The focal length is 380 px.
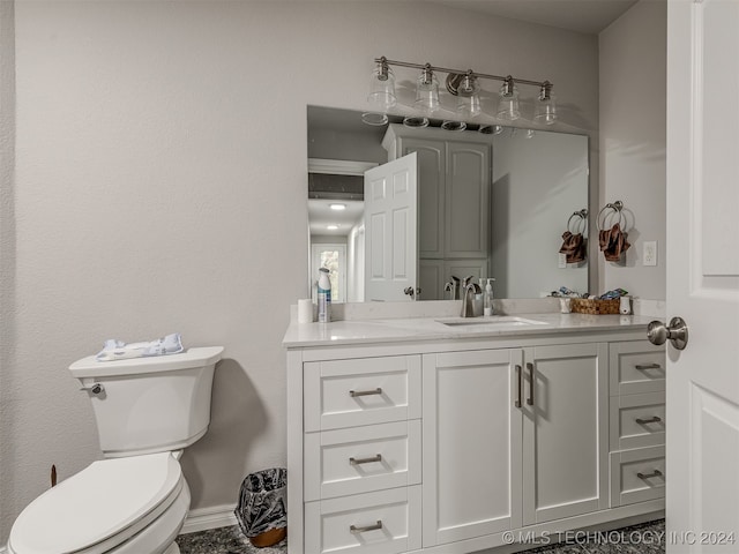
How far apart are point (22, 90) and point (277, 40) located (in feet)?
3.41

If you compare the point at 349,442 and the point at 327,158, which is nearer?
the point at 349,442

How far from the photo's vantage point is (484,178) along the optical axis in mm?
2014

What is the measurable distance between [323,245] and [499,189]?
0.98 meters

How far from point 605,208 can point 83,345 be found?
2.64m

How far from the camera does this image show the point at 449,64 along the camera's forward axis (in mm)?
1975

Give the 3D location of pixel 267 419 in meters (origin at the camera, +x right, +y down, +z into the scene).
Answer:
(-0.47, 0.65, 1.74)

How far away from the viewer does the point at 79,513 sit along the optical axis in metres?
1.02

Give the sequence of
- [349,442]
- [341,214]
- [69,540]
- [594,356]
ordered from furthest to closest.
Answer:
[341,214] > [594,356] > [349,442] > [69,540]

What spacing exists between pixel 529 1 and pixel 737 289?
77.2 inches

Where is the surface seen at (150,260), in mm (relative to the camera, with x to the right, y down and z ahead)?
(-934, -71, 1630)

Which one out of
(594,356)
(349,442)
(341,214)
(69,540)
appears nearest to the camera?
(69,540)

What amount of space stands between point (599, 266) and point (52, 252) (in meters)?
2.67

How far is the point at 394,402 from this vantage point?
135 cm

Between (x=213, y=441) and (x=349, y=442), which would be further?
(x=213, y=441)

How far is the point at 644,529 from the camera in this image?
64.3 inches

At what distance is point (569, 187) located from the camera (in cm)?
217

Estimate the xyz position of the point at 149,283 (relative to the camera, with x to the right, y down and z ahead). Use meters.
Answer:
(-0.94, 0.03, 1.63)

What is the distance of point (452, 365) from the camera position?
140 centimetres

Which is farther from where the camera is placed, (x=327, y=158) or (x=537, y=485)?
(x=327, y=158)

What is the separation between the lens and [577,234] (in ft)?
7.04

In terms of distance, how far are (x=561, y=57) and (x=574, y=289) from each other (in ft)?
4.29

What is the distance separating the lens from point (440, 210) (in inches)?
77.0
